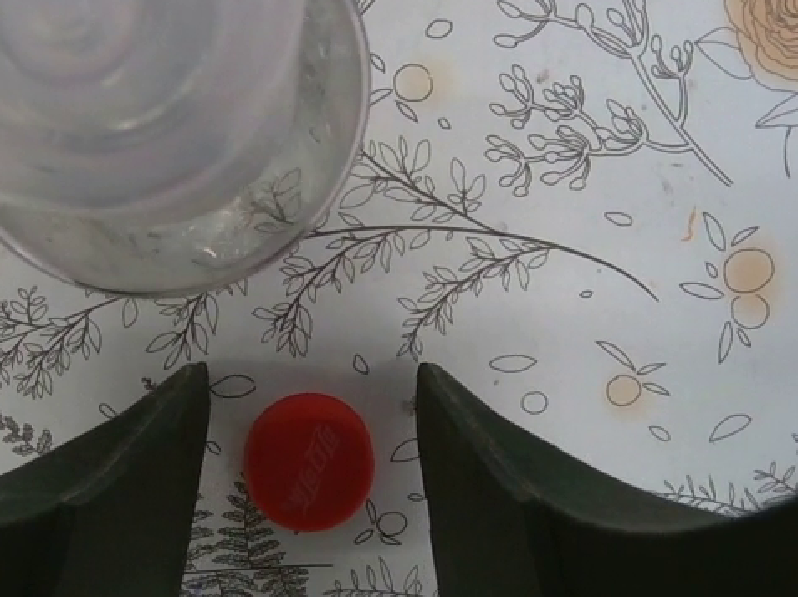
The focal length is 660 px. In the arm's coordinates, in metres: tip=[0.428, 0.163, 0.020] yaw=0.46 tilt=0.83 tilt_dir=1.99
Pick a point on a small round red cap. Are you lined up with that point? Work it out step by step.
Small round red cap: at (306, 465)
Spot straight below the gripper: (309, 377)
Offset right in the picture ≈ -0.001 m
Offset up in the picture ≈ -0.017 m
Picture right, in the arm's axes = (cos(yaw), sin(yaw)) = (cos(0.46), sin(0.46)) = (0.896, 0.444)
Picture up, in the arm's axes = (-sin(yaw), cos(yaw)) = (-0.444, 0.896)
Move = offset right * picture right + offset up * picture up = -0.001 * (0.896, 0.444) + (-0.017) * (-0.444, 0.896) = (0.007, -0.016) m
Goal = tip + move = (0.428, 0.163) + (0.007, -0.016) = (0.435, 0.147) m
Distance to move = sqrt(0.007^2 + (-0.016)^2) = 0.017 m
Lined up (within 0.02 m)? 0.017 < 0.02, so yes
